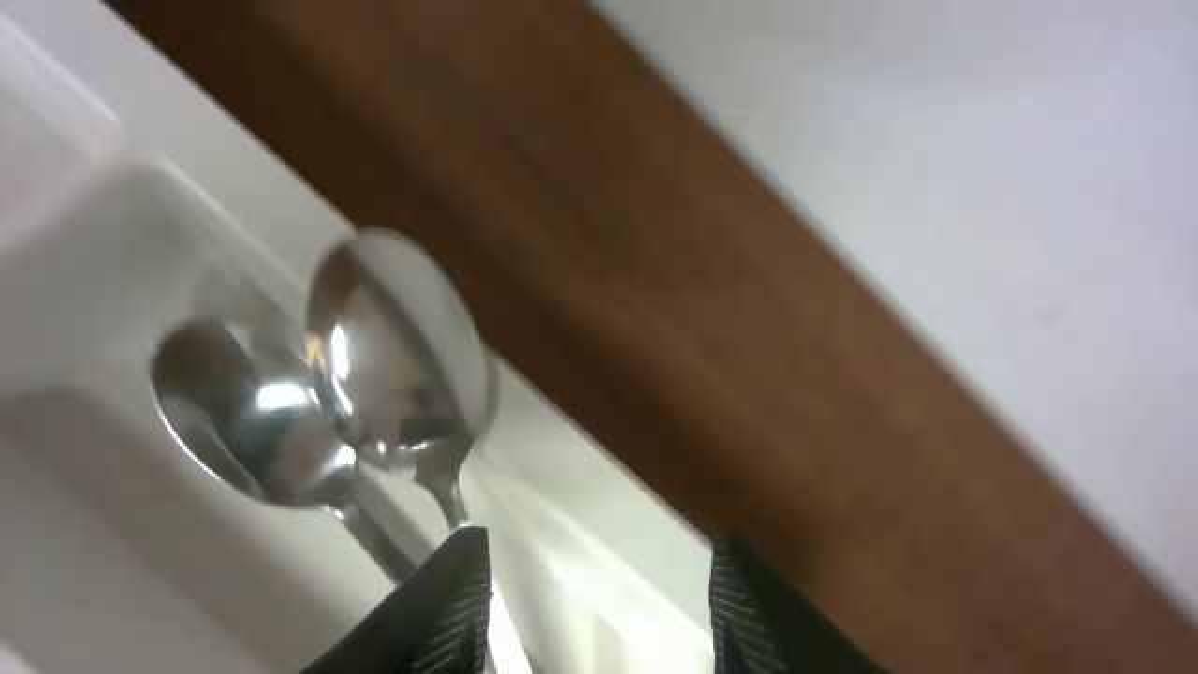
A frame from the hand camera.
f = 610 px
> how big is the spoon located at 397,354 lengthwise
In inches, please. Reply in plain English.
It's 2.6 in long.
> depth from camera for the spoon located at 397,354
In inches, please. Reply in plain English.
I'd say 6.2 in.
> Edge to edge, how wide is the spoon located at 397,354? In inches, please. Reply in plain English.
About 1.7 in across.
